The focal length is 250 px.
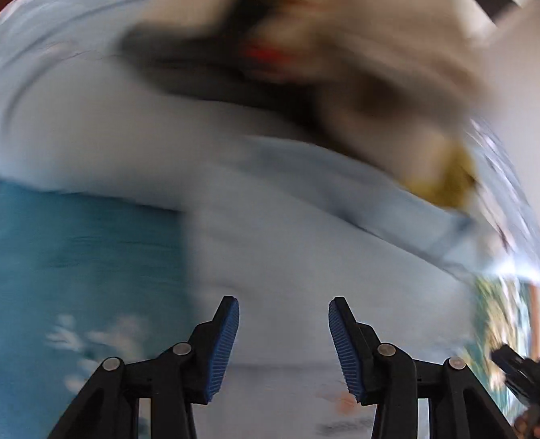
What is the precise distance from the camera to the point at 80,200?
0.540ft

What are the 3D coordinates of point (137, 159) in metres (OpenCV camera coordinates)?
(-0.096, -0.044, 0.159)

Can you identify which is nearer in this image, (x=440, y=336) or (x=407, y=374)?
(x=407, y=374)

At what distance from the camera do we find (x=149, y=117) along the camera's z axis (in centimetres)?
15.9

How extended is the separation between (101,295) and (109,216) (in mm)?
62

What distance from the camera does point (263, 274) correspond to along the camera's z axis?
0.175 metres

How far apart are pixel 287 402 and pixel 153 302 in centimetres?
12.5

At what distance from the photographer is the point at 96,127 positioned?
14.7 cm

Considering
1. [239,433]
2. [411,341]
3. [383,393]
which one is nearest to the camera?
[383,393]

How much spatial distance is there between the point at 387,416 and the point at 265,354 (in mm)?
130

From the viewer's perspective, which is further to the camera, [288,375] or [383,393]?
[288,375]

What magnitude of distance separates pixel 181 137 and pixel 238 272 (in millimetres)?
105

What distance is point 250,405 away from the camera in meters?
0.142

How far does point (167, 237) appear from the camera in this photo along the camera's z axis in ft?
0.583

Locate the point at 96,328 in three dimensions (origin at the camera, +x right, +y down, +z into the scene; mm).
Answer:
(-127, 76, 133)

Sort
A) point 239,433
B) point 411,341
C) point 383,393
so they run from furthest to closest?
point 411,341 → point 239,433 → point 383,393

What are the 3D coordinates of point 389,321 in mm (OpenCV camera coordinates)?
(114, 97, 204)

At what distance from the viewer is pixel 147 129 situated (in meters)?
0.158

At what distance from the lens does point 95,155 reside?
15.0cm

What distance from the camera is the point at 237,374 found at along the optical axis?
0.489 ft

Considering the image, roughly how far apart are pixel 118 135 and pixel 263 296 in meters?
0.162

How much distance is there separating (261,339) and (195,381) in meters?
0.107
